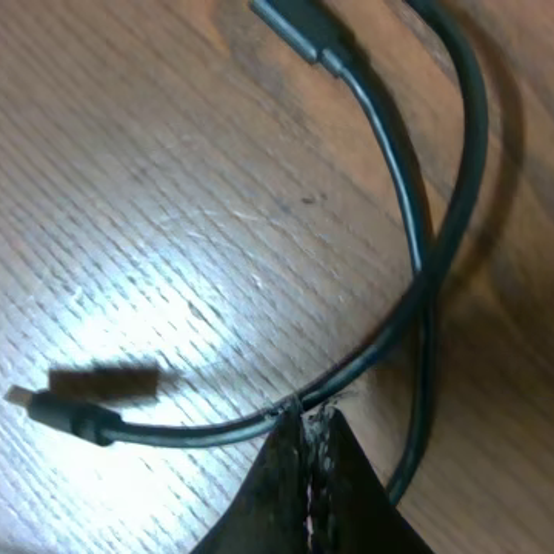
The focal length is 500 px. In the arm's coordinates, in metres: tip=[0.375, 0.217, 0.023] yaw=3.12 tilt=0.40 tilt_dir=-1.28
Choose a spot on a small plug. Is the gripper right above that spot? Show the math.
Small plug: pixel (79, 417)
Spot straight below the gripper: (313, 412)
Gap right in the image: about -0.060 m
Gap up in the image: about -0.003 m
Image right, in the arm's axes = (cos(yaw), sin(yaw)) = (cos(3.12), sin(3.12)) = (-1.000, 0.022)
Image up, in the arm's axes = (-sin(yaw), cos(yaw)) = (-0.022, -1.000)
Move = gap right * image right + gap up * image up = -0.060 * (-1.000, 0.022) + (-0.003) * (-0.022, -1.000) = (0.060, 0.002) m
Goal = tip + move = (0.375, 0.217) + (0.060, 0.002) = (0.435, 0.219) m
Length of the move = sqrt(0.060^2 + 0.002^2) = 0.060 m
Lined up (within 0.02 m)? 0.060 >= 0.02, so no
